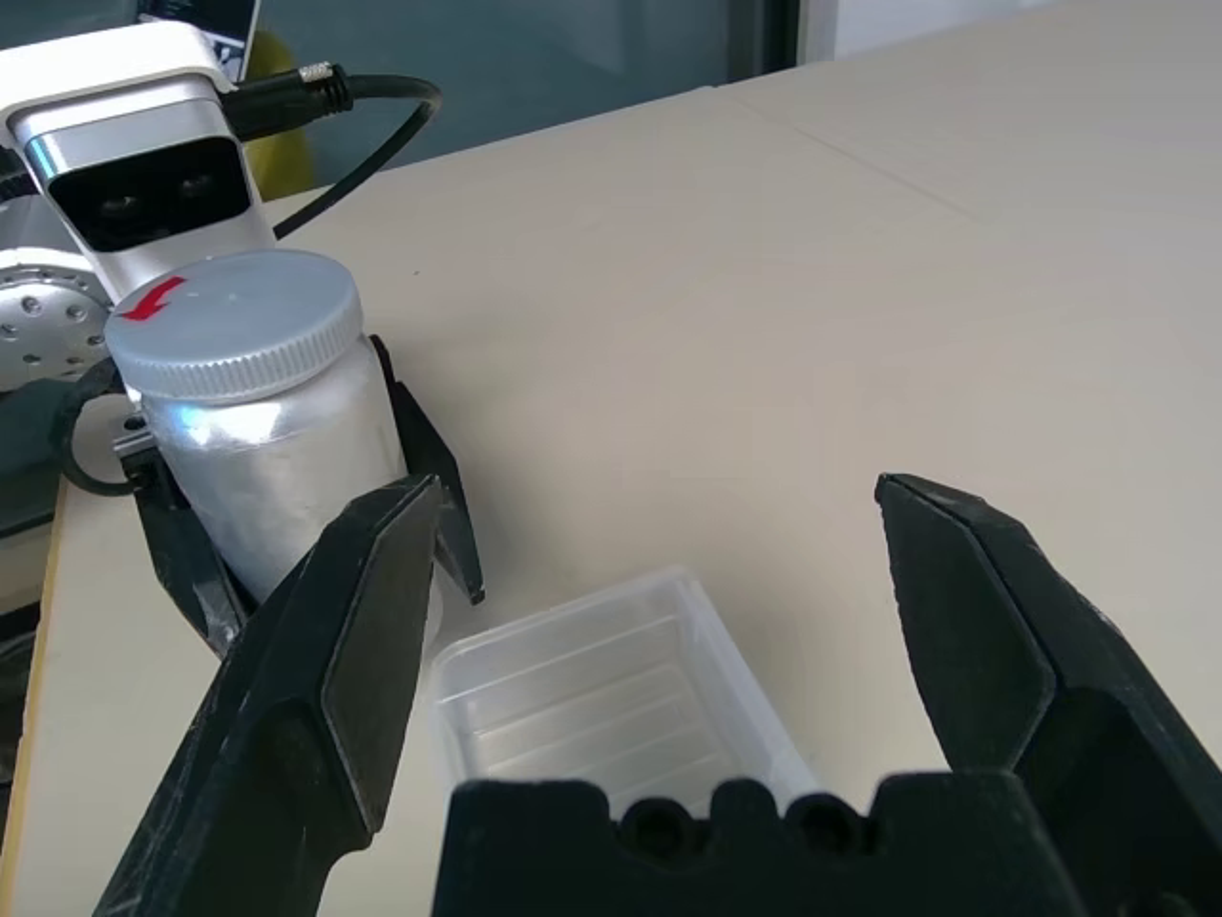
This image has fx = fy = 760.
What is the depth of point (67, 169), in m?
0.152
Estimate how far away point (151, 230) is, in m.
0.179
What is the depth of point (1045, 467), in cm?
34.2
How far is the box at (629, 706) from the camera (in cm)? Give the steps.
Real size ≈ 11.7 cm
Endpoints: (444, 743), (757, 681)
Size in pixels = √((757 - 444)² + (743 - 681)²) = 319 px
Depth = focal length · real size / size in pixels = 760 · 11.7 / 319 = 27.9 cm
